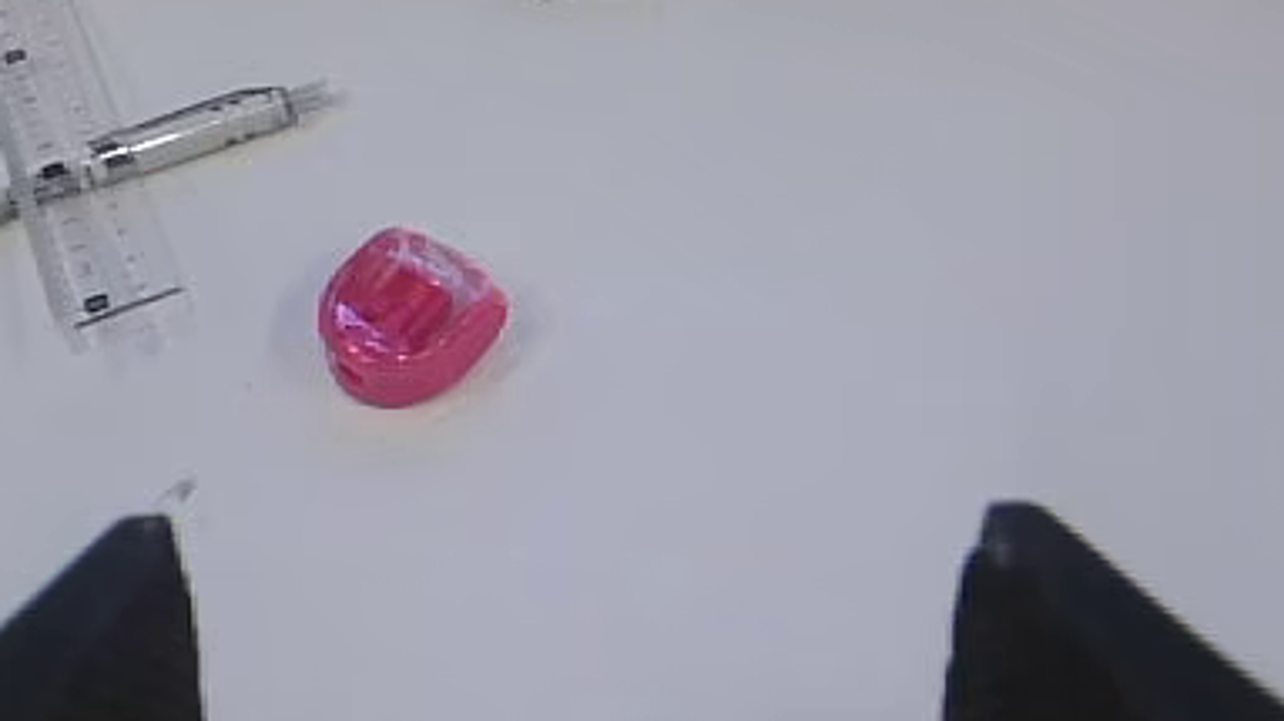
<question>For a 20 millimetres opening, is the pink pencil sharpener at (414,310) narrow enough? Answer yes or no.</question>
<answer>No.</answer>
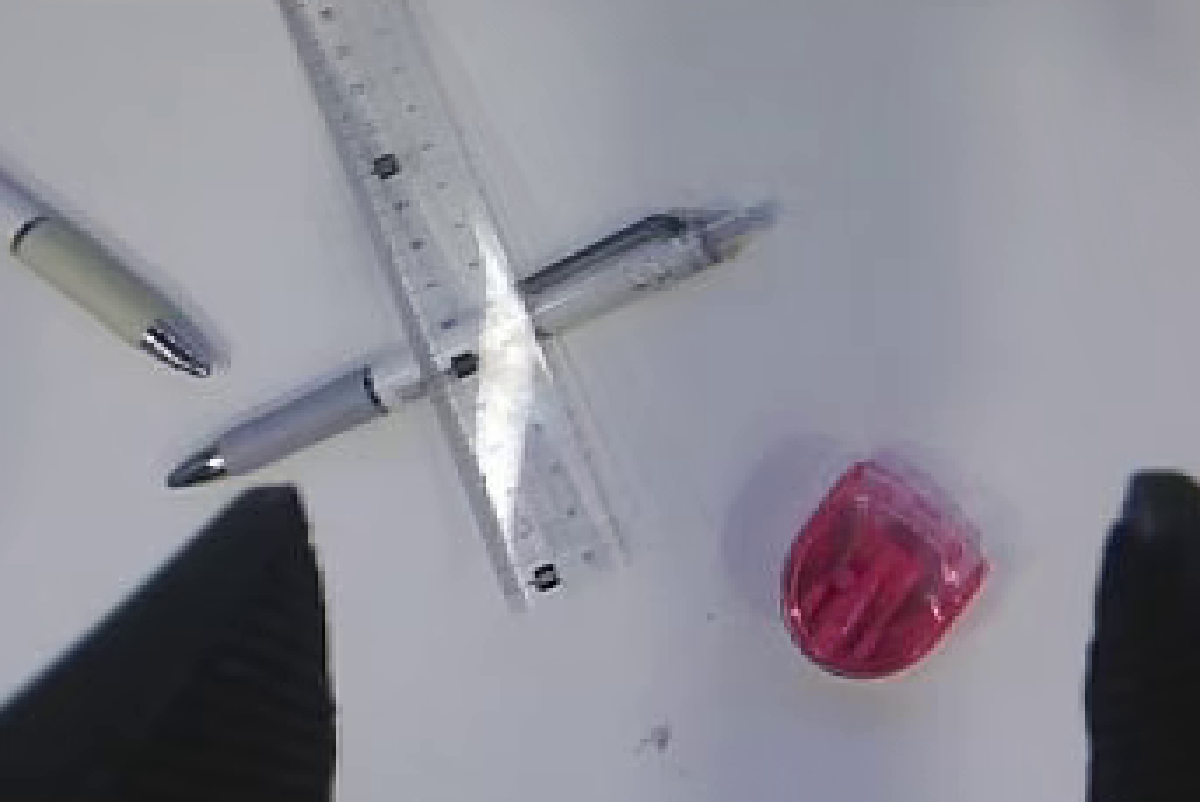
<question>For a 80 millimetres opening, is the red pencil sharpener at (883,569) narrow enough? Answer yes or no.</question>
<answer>Yes.</answer>
